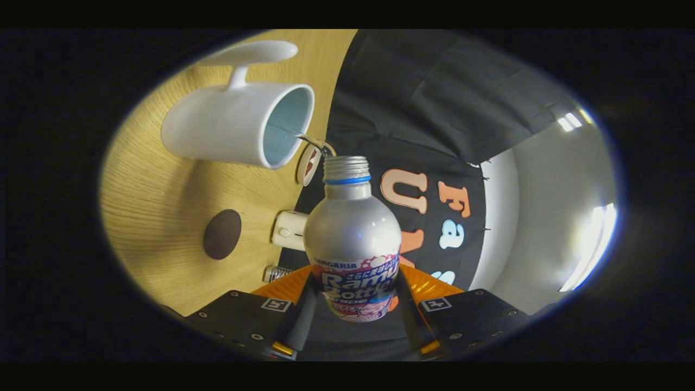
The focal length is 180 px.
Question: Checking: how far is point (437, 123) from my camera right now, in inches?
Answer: around 31.6 in

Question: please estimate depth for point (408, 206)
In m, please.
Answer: around 1.012 m

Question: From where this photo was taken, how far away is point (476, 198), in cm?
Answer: around 110.8 cm

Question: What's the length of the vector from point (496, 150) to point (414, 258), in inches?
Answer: around 38.7 in

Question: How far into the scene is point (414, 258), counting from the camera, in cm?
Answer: around 93.4 cm

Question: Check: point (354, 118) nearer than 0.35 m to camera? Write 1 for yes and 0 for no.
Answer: 0

